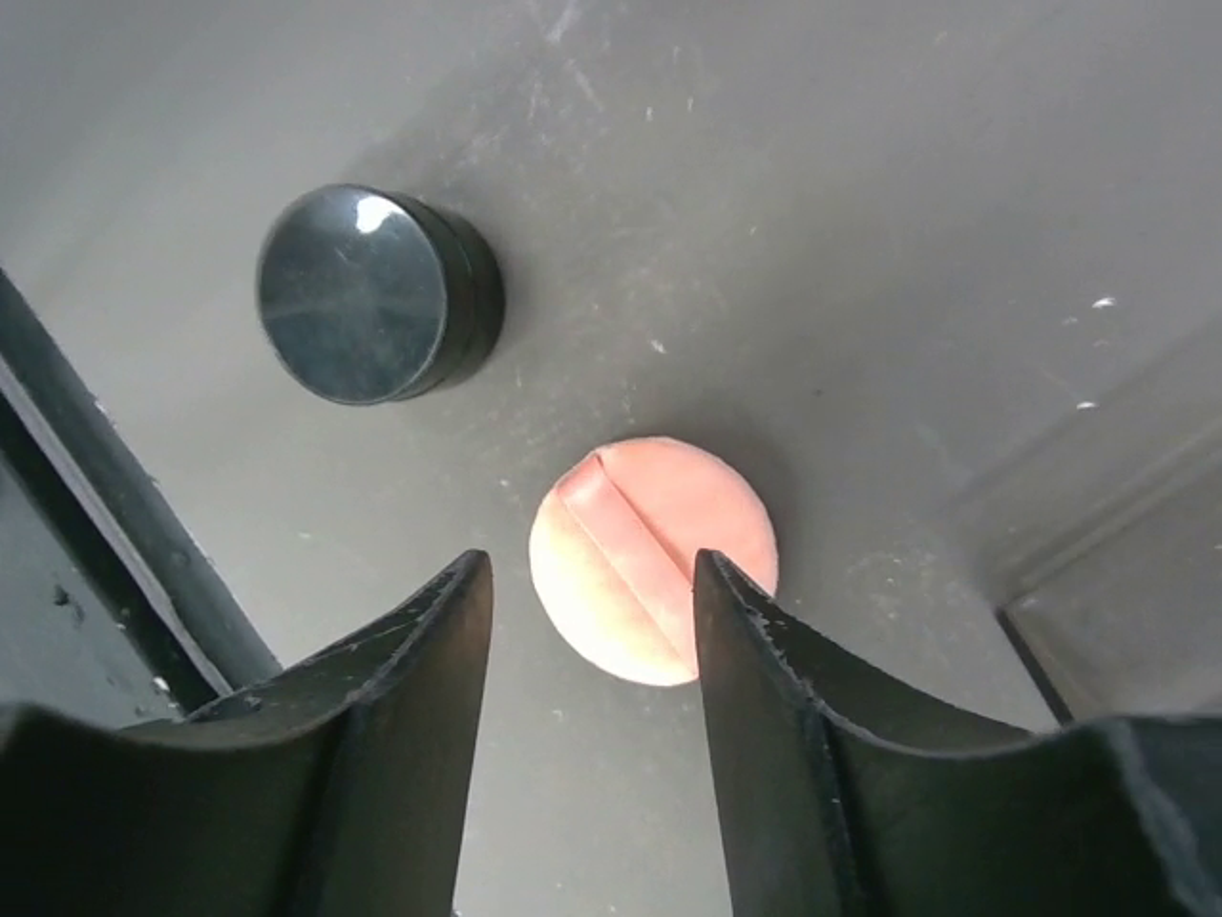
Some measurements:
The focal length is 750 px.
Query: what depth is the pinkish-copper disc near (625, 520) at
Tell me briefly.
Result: The distance between the lens and the pinkish-copper disc near (625, 520) is 7 inches.
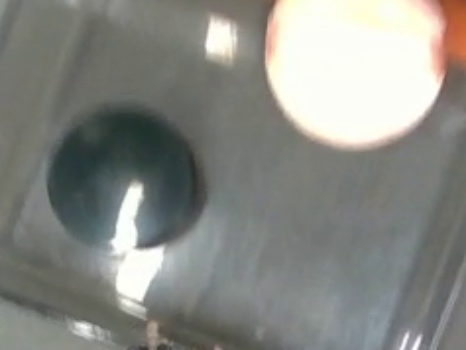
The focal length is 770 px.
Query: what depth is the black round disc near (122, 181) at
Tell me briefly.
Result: The distance between the lens and the black round disc near (122, 181) is 9 inches.
